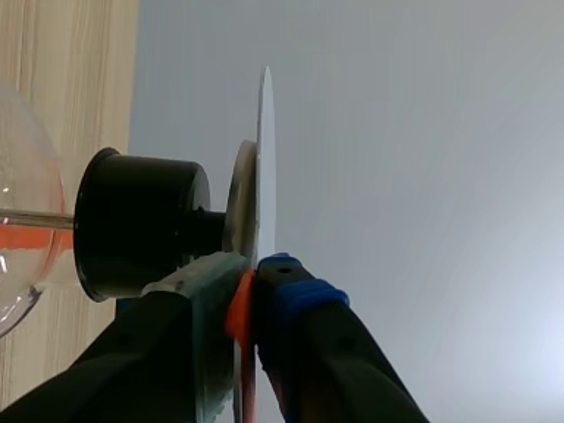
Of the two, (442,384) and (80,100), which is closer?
(80,100)

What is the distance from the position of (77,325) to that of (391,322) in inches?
54.29

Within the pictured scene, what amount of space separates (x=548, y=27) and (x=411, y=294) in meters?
0.81

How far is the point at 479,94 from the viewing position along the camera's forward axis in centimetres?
113.3

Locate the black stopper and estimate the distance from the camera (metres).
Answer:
(131,226), 0.132 metres

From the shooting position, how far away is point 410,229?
1.42 metres

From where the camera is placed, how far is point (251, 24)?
1073mm

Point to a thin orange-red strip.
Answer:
(244, 411)

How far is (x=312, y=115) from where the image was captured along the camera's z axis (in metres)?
1.20

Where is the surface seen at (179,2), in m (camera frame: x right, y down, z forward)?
(-0.179, -0.367, 1.055)

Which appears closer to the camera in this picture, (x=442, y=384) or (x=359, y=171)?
(x=359, y=171)

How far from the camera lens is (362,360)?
8.6cm

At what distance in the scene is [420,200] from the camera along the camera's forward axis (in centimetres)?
134.3

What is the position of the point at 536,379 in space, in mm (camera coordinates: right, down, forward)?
(864, 569, 1863)

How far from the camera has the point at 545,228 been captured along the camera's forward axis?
1.37 metres

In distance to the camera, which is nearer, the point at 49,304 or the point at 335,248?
the point at 49,304

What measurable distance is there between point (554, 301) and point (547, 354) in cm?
28.1

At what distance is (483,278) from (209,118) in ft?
2.76

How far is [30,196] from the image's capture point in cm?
13.3
